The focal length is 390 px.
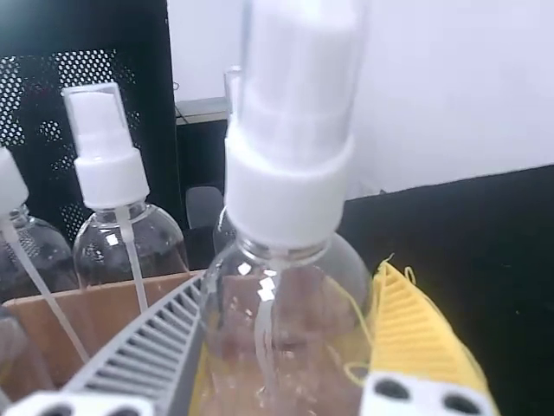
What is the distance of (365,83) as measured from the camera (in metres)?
1.605

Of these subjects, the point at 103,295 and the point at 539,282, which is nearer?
the point at 103,295

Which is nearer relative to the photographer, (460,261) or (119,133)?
(119,133)

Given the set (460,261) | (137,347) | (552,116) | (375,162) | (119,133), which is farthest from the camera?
(375,162)

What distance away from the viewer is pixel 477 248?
1.097 feet

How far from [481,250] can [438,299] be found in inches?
3.57

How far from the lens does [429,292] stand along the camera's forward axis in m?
0.280

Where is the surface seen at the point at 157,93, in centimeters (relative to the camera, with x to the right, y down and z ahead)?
(-9.2, -9.1, 32.9)

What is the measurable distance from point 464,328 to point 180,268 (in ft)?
0.599

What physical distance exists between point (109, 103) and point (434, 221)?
1.104ft

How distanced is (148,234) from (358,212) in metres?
0.301

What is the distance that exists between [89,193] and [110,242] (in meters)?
0.020

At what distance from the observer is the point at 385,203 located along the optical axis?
17.05 inches

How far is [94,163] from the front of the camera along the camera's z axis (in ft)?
0.448

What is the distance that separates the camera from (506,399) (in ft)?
0.637

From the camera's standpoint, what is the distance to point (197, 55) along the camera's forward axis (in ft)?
5.228

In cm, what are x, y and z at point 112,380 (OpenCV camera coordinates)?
(-3.2, 3.7, 8.1)

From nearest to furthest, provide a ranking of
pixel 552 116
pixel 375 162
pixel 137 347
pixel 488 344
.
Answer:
pixel 137 347 → pixel 488 344 → pixel 552 116 → pixel 375 162

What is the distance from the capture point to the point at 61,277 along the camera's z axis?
16.0 centimetres

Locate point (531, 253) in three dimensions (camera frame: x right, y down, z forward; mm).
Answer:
(213, 41, 318)

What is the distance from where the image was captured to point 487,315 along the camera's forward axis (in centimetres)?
25.2

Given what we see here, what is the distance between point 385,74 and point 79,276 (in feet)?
4.829

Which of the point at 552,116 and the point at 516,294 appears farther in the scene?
the point at 552,116
